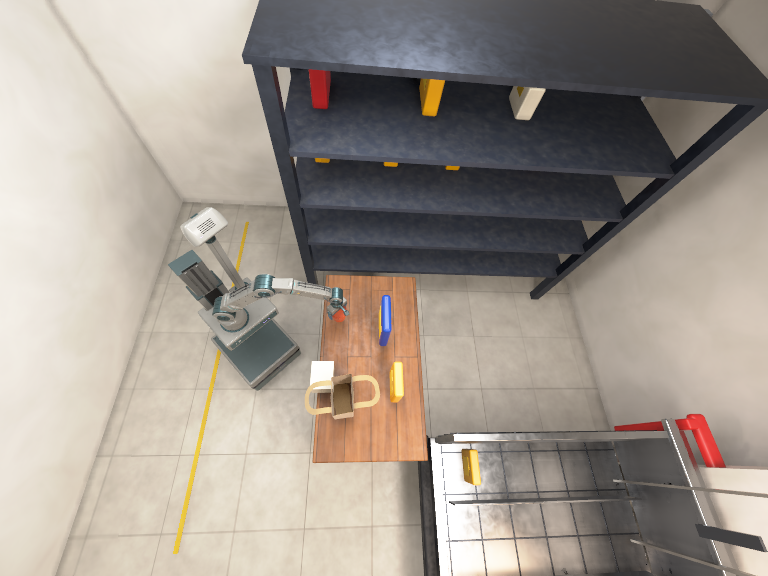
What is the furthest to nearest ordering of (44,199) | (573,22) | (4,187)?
(44,199)
(4,187)
(573,22)

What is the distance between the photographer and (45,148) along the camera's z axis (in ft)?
5.984

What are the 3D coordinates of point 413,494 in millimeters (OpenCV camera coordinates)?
(208, 1458, 2303)

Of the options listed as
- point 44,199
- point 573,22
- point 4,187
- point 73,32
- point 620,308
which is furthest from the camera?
point 620,308

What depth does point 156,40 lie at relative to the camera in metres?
2.001

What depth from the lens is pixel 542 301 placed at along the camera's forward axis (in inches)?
122.41

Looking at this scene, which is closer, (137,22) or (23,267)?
(23,267)

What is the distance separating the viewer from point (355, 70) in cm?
122.3

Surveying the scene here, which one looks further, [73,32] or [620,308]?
[620,308]

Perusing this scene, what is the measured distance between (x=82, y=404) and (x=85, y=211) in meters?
1.250

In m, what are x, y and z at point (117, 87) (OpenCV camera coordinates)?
(-1.839, -1.384, 2.250)

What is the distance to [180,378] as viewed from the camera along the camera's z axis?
8.248ft

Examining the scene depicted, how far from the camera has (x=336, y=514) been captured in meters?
2.211

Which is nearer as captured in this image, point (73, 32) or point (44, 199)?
point (44, 199)

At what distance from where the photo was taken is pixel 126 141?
245.6 cm

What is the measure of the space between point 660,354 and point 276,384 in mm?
2758

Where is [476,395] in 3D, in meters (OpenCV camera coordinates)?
(0.753, 0.875, 2.654)

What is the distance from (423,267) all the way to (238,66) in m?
1.879

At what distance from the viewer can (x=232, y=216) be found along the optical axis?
3.238 m

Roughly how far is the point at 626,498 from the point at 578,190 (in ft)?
6.138

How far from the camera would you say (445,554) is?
1.729m

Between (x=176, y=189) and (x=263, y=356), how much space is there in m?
1.951

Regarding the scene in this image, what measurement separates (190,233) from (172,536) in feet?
6.645
